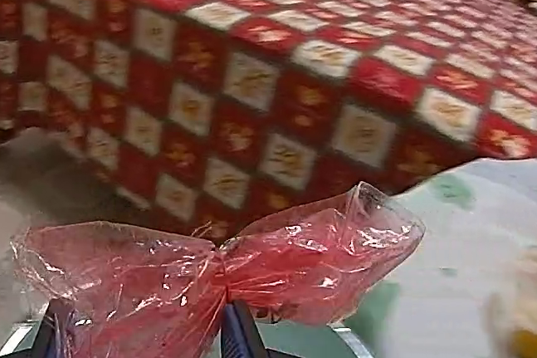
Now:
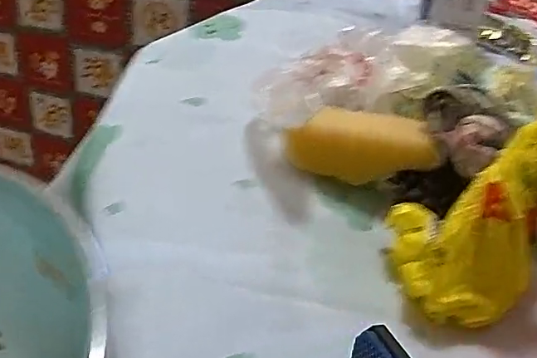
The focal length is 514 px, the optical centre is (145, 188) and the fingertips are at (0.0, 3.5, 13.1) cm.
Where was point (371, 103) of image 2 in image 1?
out of view
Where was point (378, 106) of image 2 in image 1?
out of view
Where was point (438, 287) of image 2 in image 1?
out of view
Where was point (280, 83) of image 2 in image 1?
[522, 284]
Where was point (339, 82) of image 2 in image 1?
out of view
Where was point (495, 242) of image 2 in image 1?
out of view
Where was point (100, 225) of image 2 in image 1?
out of view
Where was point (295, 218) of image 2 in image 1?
out of view
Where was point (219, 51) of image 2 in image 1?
[459, 219]
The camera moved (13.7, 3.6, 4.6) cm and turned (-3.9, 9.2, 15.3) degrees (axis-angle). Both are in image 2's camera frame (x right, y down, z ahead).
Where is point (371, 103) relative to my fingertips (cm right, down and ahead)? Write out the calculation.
In image 1: out of view, so can't triangulate
Estimated depth ≈ 25.0 cm
Right of the camera ≈ 11.9 cm
Down from the camera ≈ -4.5 cm
Offset = (right, down, depth) − fingertips = (11.9, -4.5, 25.0) − (0.0, 3.5, 13.1) = (11.9, -8.0, 11.9) cm
Would closing now pinch that exact spot? no
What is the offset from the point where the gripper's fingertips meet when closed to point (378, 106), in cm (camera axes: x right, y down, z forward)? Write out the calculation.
In image 1: out of view, so can't triangulate
Estimated depth ≈ 24.7 cm
Right of the camera ≈ 12.2 cm
Down from the camera ≈ -4.3 cm
Offset = (right, down, depth) − fingertips = (12.2, -4.3, 24.7) − (0.0, 3.5, 13.1) = (12.2, -7.8, 11.6) cm
Would closing now pinch that exact spot? no
